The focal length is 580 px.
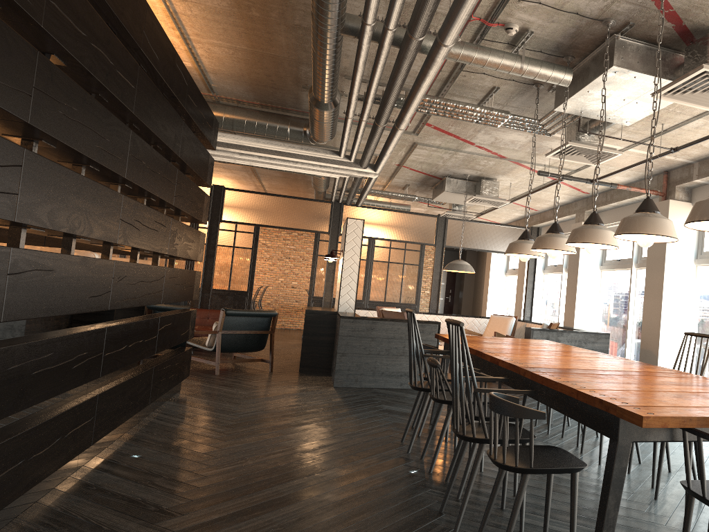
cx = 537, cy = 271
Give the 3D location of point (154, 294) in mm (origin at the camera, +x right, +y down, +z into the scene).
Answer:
(-2818, 169, 4245)

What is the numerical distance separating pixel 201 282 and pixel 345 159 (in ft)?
18.4

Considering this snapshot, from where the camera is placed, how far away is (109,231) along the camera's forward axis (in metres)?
3.20

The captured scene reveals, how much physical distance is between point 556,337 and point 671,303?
1593 millimetres

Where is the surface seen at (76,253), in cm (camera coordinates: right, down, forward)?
(-307, -12, 384)

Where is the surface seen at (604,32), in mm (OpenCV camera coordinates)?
(475, -1696, 4090)

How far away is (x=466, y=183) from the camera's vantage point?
953 cm

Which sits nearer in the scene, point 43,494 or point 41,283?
point 41,283

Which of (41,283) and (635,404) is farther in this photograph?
(41,283)

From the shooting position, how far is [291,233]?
48.6 ft

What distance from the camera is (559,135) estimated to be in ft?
21.8

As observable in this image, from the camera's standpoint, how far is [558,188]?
31.5 ft

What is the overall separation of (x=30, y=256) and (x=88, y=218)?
611 millimetres

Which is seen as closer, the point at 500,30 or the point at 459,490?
the point at 459,490

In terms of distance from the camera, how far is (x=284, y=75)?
5.45 m

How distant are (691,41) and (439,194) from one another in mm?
6346

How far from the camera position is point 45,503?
2772 millimetres

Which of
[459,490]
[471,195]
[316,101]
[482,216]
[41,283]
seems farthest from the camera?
[482,216]

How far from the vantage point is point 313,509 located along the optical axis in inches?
117

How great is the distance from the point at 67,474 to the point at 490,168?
20.8 feet

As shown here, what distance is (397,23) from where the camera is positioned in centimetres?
342

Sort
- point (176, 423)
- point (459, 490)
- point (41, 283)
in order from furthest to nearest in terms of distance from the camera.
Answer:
point (176, 423) → point (459, 490) → point (41, 283)

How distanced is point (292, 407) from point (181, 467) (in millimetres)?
1943
